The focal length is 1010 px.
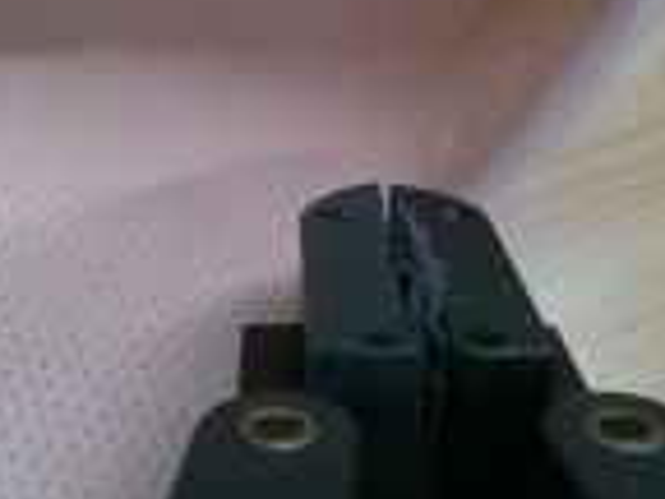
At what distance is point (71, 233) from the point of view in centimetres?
12.6

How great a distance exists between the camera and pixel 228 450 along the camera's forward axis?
0.072m

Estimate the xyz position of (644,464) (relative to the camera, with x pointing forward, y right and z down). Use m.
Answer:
(0.072, 0.022, 0.015)

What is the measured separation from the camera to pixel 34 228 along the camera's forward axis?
12.4 centimetres

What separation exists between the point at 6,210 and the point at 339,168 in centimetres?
4.9

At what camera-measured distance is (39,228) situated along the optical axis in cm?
12.4

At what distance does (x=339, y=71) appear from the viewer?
6.12 inches

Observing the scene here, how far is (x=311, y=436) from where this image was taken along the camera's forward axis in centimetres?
7.4

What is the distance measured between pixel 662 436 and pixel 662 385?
8.2 cm

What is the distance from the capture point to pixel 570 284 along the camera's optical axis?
15.6 centimetres

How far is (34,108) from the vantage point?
135 millimetres

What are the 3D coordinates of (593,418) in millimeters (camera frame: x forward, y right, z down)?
(77, 20, 13)

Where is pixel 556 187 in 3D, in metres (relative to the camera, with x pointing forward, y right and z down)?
(0.161, 0.035, -0.010)

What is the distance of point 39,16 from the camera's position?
0.140 metres
